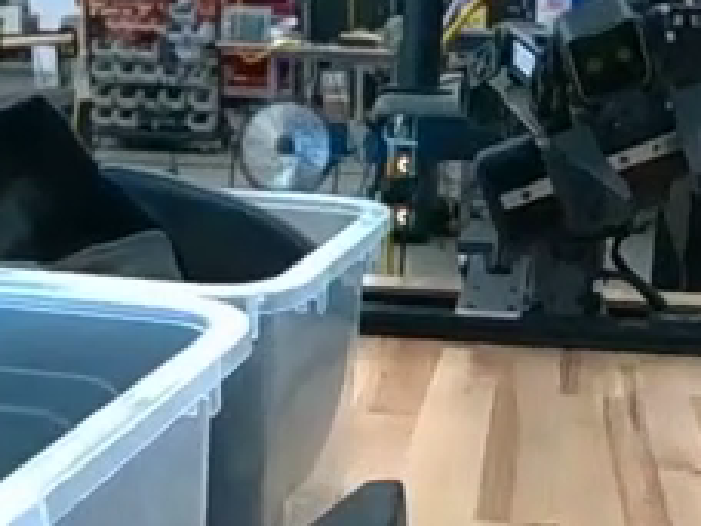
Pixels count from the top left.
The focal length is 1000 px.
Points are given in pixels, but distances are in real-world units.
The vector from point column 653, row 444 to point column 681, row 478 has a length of 44 millimetres.
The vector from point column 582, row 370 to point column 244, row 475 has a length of 349 millimetres.
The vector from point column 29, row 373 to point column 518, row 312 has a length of 393 millimetres.
